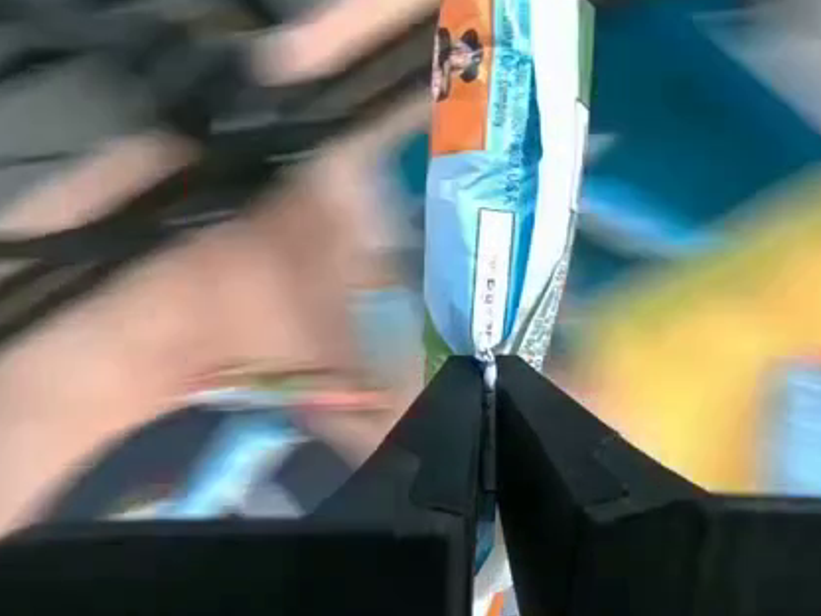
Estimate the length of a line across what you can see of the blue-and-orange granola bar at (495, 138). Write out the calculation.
True size ≈ 2.8 cm
Opposite edges: (429, 135), (584, 143)
Apparent size = √((584 − 429)² + (143 − 135)²) = 155 px
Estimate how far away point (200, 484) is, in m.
0.458
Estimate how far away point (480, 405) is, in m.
0.085
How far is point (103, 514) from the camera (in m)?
0.479
